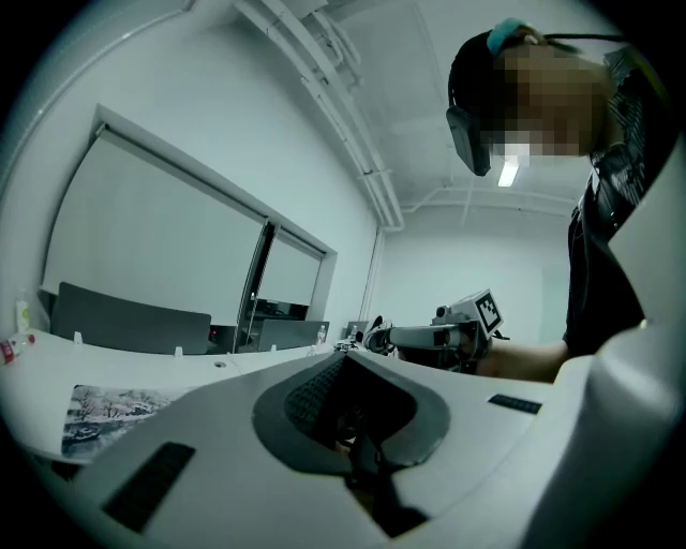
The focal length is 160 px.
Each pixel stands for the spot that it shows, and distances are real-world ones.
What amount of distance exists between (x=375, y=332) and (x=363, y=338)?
0.97m

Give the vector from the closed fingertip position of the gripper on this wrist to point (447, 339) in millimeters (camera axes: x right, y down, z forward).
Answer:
(133, 36, 79)

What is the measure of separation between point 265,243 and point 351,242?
3.605 ft

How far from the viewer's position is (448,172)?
2.13 metres

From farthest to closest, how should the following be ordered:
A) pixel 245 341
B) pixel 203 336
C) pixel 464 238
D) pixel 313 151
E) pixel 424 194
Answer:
pixel 424 194 → pixel 464 238 → pixel 313 151 → pixel 245 341 → pixel 203 336

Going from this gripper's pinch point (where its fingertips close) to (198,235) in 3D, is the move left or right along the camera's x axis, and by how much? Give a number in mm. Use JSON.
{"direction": "left", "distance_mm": 866}

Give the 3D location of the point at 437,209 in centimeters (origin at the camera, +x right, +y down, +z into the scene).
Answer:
(181.8, -122.9, 275.2)

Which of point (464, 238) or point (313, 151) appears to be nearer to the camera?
point (313, 151)

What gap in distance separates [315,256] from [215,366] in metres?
1.37

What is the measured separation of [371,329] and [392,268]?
4.607 feet

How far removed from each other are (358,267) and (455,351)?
2126mm

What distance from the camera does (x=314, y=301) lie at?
5.783 feet

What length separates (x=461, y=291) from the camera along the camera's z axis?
7.403 feet

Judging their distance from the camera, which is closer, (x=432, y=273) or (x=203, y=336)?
(x=203, y=336)

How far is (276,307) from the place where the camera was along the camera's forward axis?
1478mm

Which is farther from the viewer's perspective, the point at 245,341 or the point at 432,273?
the point at 432,273

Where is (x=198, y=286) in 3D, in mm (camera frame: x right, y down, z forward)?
(-874, 82, 791)

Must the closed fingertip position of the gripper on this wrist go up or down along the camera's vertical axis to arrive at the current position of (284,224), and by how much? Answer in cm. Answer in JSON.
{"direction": "up", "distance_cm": 46.1}

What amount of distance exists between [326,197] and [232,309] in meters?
1.31

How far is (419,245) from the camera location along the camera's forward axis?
2739 millimetres

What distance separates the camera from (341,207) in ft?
5.93

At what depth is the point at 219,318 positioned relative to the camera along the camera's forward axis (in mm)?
908

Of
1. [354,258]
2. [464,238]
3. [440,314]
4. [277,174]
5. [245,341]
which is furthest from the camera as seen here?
[464,238]

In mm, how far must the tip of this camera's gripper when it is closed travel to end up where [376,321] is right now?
1848

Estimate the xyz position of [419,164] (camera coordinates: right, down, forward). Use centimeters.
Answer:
(122.2, -174.8, 217.8)

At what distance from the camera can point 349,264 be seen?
2.07m

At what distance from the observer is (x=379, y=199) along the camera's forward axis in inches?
86.42
